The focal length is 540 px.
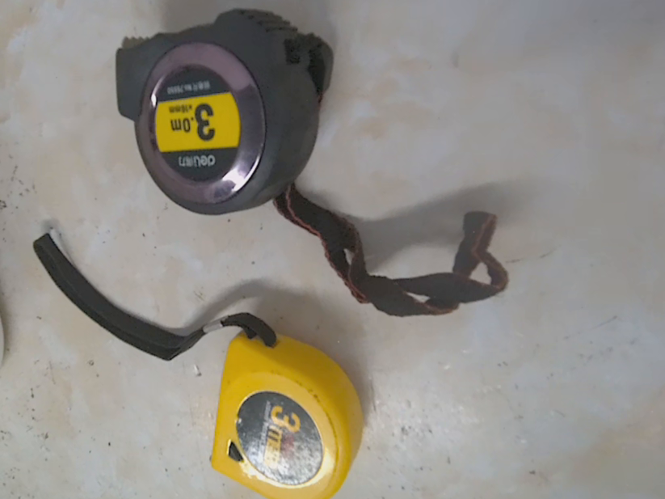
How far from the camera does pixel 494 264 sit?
178 millimetres

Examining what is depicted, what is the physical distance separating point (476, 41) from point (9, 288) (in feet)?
0.77

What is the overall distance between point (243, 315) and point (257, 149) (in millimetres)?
75

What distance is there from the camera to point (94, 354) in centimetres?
25.3

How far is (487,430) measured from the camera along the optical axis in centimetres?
21.6

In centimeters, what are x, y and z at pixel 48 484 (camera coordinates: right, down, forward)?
(-16.1, 12.4, 28.8)

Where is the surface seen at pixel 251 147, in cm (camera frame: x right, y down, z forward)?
(-2.5, -2.9, 16.2)

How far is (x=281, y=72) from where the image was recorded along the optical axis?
160 millimetres

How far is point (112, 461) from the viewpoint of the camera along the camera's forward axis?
270 mm

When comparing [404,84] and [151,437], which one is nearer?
[404,84]

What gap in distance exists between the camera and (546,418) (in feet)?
0.69

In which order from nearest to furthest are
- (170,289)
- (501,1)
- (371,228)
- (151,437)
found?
1. (501,1)
2. (371,228)
3. (170,289)
4. (151,437)

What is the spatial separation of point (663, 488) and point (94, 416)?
23.5 centimetres

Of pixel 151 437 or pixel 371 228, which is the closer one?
pixel 371 228

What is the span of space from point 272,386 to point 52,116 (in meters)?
0.14

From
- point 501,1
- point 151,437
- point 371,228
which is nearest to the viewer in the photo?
point 501,1

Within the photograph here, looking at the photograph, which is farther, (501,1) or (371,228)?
(371,228)

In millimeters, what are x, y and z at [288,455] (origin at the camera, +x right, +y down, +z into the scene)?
(-18, 72, 208)

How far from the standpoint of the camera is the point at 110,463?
0.888 feet

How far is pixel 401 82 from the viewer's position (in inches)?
7.34

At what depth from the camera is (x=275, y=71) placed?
0.519 ft

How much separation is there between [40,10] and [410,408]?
8.39 inches

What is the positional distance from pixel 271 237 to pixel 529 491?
0.13 m
